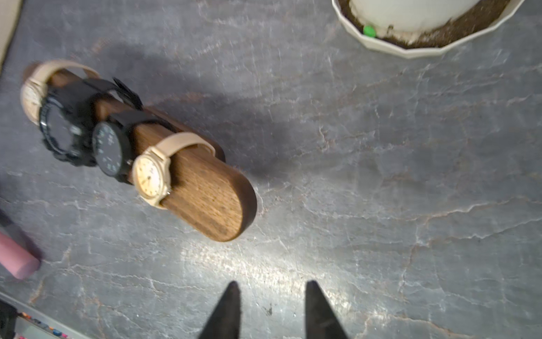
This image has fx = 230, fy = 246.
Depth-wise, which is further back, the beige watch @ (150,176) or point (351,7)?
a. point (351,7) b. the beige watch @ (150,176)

a

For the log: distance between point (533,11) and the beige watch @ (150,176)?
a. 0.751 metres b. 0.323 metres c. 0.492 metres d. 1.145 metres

b

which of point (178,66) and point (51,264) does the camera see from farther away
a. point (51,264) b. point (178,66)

a

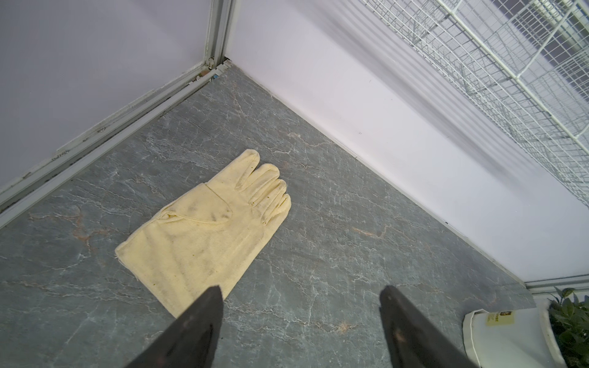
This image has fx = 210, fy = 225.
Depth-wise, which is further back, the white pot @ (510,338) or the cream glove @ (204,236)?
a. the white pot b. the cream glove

a

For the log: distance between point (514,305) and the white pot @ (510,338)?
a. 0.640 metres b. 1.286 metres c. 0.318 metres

c

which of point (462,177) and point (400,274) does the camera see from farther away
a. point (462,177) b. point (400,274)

a

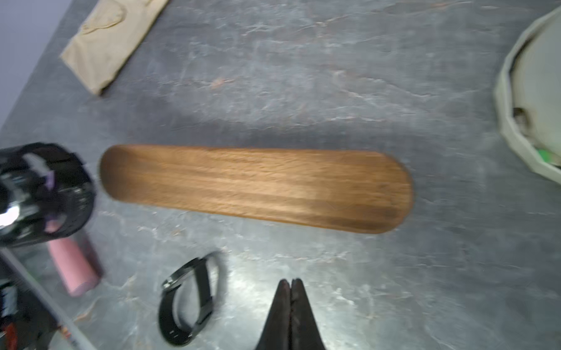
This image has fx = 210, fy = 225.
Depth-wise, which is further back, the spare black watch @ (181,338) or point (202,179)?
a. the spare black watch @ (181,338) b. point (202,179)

a

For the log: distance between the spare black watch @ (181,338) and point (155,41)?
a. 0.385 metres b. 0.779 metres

a

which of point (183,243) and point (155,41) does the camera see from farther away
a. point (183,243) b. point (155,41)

b

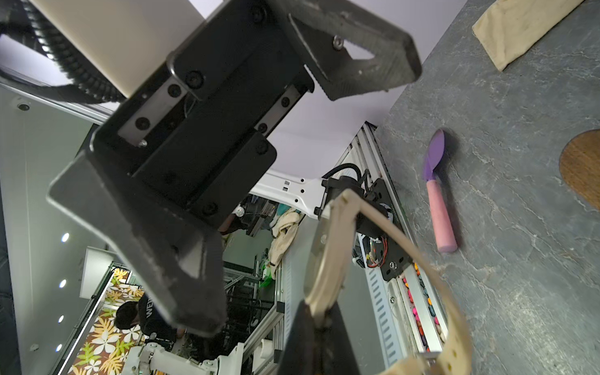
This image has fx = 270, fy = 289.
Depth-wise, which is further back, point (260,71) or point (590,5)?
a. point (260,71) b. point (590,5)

b

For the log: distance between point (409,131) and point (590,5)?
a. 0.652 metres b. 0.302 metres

b

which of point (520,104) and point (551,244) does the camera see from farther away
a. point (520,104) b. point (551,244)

a

